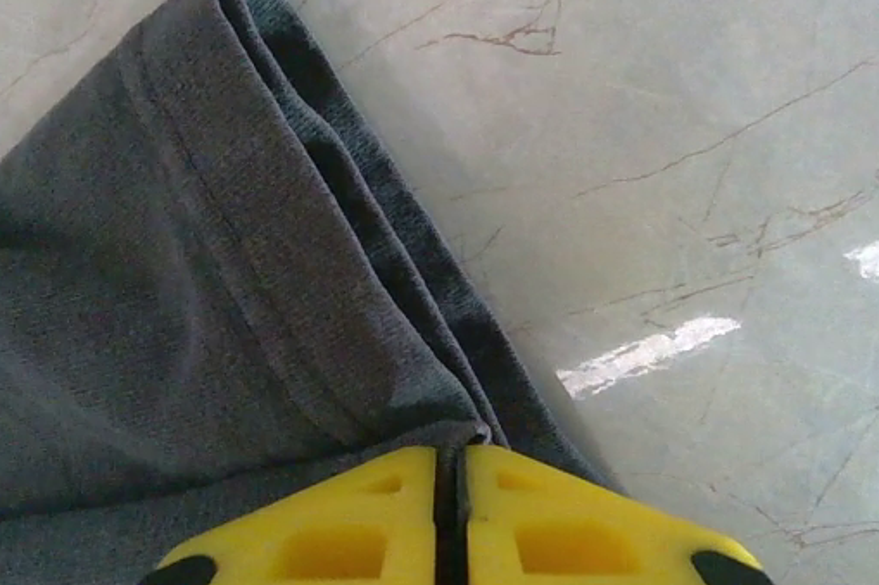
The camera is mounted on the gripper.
TCP lateral offset to the cloth at (196, 306) ... left: 4.2 cm
Wrist-cam up/down from the gripper axis toward the cloth at (196, 306) ... up
TCP advance needed to reach the cloth at (196, 306) ... 2.7 cm
